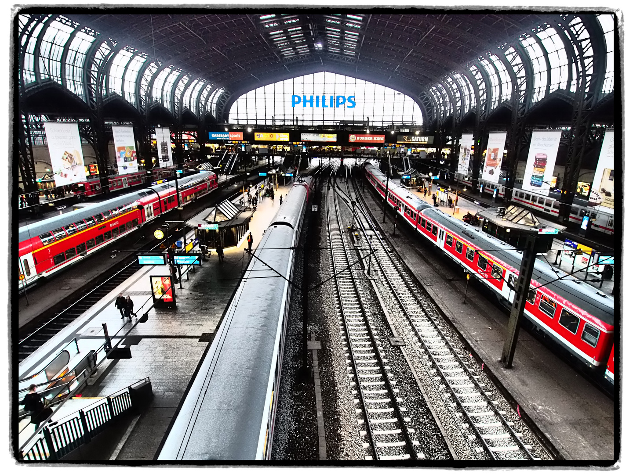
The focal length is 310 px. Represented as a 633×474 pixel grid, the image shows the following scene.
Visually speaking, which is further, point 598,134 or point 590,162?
point 590,162

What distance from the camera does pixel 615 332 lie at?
258cm

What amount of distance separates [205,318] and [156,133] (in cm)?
2560

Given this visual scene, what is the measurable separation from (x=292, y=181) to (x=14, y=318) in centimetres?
4890

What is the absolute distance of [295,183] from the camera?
32094 mm

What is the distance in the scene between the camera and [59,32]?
22.2m

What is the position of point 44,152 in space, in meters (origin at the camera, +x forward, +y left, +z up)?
(38.28, 34.02, 10.59)

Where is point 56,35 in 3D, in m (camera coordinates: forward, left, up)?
(22.70, 19.29, 14.99)

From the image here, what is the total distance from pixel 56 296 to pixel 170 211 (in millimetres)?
14925

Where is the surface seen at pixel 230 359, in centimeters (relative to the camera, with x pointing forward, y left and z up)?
(564, 159, -227)

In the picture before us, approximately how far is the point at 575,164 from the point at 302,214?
21.1 metres

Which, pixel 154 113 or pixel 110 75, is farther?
pixel 154 113

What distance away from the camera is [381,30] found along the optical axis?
2855 cm

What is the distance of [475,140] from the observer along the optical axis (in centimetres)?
3881

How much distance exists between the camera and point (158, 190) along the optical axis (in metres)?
26.4

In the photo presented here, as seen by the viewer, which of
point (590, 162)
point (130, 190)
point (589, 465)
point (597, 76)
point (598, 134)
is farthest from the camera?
point (130, 190)

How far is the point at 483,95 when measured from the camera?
135 ft

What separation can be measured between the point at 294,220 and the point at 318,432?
11522 millimetres

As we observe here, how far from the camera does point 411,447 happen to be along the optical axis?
23.8ft

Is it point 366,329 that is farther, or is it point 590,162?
point 590,162

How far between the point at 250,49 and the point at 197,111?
88.7 ft

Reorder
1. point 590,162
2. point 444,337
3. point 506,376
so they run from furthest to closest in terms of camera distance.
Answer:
point 590,162 → point 444,337 → point 506,376

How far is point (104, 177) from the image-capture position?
30.9m
